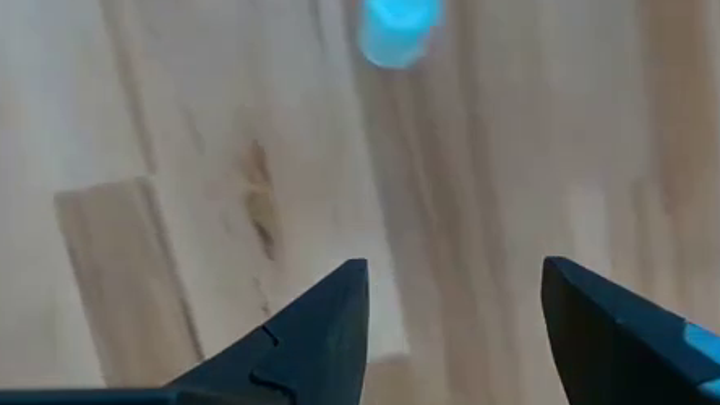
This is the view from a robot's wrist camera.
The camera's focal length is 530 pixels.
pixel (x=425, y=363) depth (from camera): 24.7 cm.
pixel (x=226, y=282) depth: 23.9 cm.
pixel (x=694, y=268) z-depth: 24.6 cm.
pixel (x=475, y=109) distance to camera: 23.3 cm.
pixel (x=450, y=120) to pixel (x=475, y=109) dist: 1.3 cm.
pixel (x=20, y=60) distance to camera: 22.4 cm.
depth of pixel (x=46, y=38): 22.3 cm.
